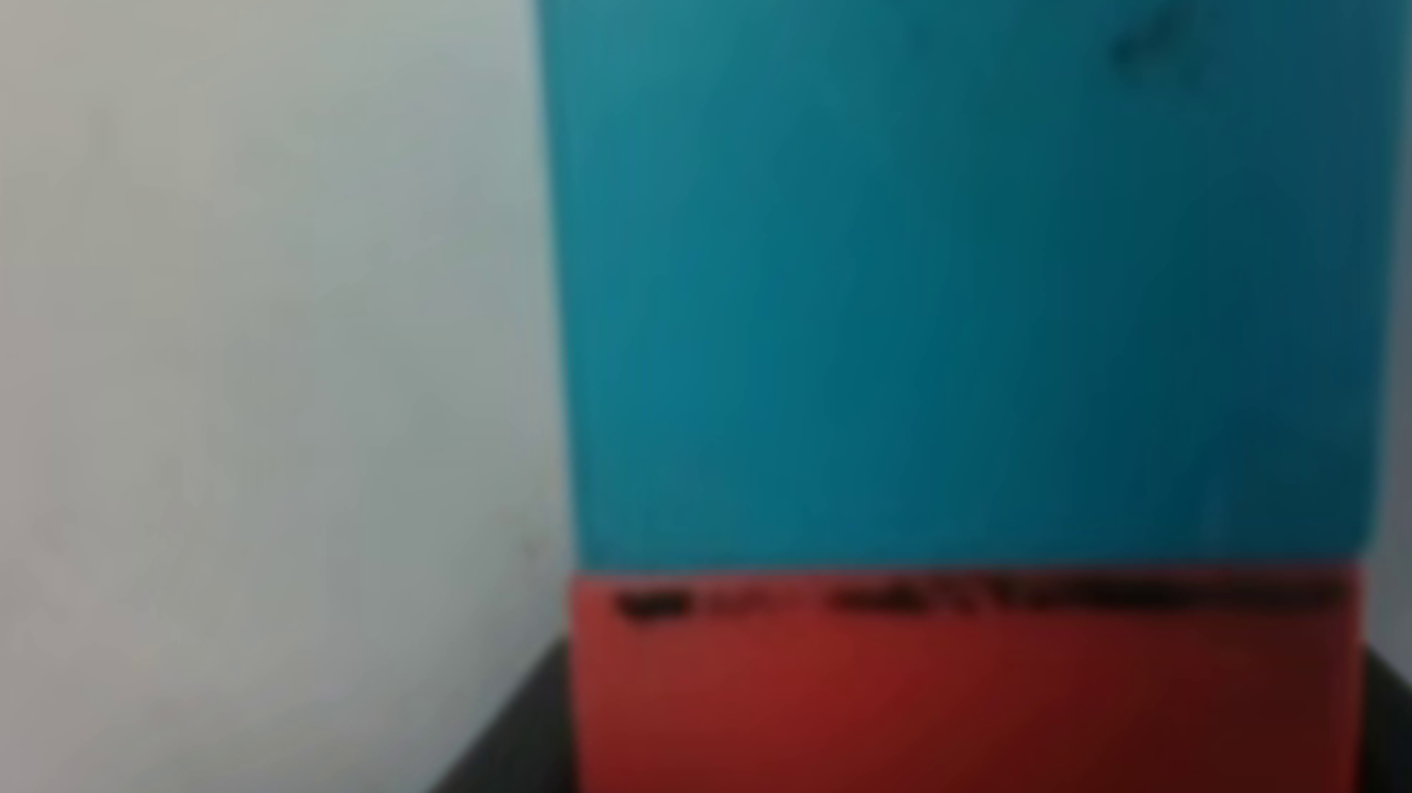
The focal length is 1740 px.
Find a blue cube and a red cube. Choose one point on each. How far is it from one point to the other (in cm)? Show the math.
Blue cube: pixel (975, 147), depth ≈ 8.5 cm
Red cube: pixel (969, 771), depth ≈ 9.5 cm
Difference across the image ≈ 3.3 cm
Depth difference = 9.5 − 8.5 = 1.0 cm
Distance = √(difference across the image² + depth difference²) = √(3.3² + 1.0²) = 3.4 cm
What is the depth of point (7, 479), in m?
0.13
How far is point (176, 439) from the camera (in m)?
0.13
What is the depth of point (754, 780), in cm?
9.5
